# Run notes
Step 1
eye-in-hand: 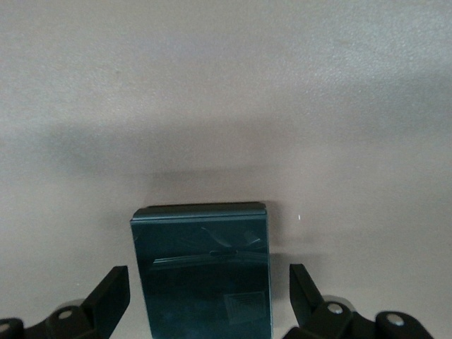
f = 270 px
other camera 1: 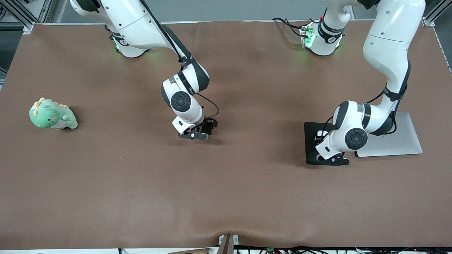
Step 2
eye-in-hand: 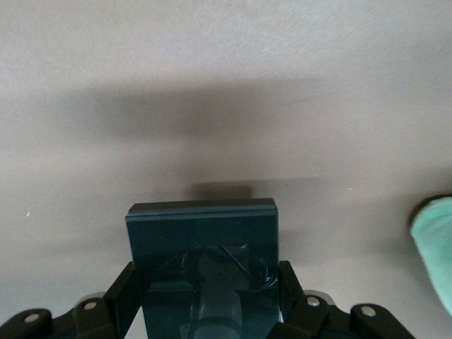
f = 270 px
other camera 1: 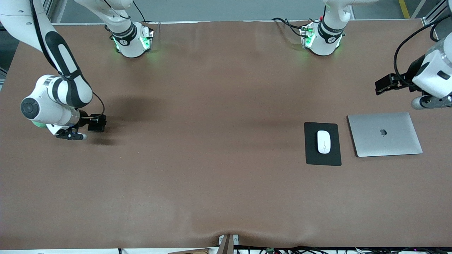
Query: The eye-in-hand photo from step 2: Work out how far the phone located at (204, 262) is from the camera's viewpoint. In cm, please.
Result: 13.1 cm.
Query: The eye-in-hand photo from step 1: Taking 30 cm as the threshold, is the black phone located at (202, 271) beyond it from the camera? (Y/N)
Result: N.
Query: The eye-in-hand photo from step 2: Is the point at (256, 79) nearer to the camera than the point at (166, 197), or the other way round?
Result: The point at (256, 79).
